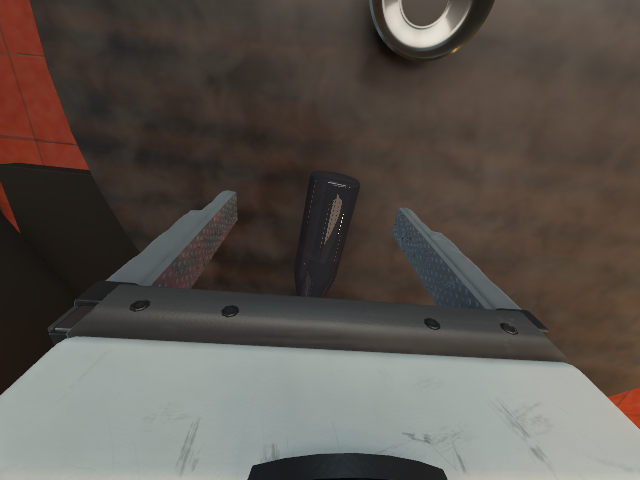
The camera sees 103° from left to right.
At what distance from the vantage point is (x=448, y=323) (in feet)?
0.249

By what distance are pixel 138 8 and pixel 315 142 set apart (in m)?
0.199

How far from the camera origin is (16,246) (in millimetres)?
628

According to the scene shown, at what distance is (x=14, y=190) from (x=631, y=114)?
1.085 m

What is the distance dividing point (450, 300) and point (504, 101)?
235 millimetres

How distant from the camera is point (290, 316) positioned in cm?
7.1

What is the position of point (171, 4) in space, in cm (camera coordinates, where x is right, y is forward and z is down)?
(-13.5, 23.1, -21.5)

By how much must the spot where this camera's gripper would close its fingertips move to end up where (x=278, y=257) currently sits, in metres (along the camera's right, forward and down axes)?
(-0.051, 0.118, 0.044)

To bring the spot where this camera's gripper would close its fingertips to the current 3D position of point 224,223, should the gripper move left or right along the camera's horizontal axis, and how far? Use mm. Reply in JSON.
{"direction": "left", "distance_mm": 63}

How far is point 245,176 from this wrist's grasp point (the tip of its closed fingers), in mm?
126

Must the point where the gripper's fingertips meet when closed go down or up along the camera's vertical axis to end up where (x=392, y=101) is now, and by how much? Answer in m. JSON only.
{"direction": "up", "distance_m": 0.116}

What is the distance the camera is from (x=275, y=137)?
0.887 ft

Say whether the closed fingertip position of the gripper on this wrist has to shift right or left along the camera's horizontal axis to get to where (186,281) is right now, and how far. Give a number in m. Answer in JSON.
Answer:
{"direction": "left", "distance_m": 0.062}

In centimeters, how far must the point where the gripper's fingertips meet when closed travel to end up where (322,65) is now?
15.0

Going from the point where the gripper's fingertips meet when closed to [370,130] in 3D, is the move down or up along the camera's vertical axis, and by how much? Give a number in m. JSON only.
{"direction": "up", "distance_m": 0.092}

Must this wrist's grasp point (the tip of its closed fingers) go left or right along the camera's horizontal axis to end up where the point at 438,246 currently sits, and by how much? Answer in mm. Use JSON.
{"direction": "right", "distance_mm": 71}

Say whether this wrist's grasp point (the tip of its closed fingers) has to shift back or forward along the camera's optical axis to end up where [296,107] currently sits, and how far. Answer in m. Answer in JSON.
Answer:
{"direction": "forward", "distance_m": 0.051}

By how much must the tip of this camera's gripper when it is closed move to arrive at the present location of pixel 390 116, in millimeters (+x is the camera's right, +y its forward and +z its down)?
(73, 50, -104)

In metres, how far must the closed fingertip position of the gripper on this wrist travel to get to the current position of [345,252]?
0.121

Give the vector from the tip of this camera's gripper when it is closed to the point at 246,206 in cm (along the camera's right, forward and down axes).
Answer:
(-8.5, 9.4, -1.8)
